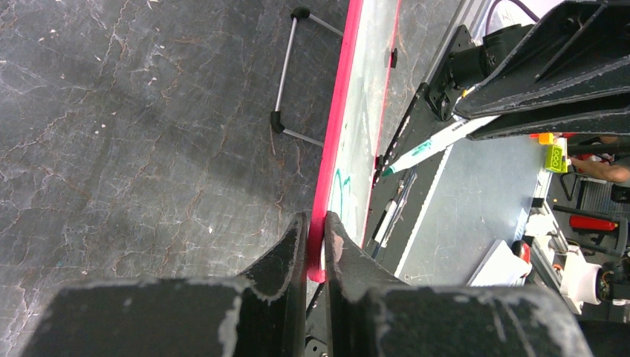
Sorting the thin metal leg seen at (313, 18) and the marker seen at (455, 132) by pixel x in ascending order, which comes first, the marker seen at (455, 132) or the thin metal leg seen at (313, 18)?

the thin metal leg

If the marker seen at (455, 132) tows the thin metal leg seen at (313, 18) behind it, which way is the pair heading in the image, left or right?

right

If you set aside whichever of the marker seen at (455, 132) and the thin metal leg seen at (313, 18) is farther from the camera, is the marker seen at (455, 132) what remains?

yes

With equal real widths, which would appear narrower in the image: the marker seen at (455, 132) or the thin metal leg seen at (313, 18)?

the thin metal leg

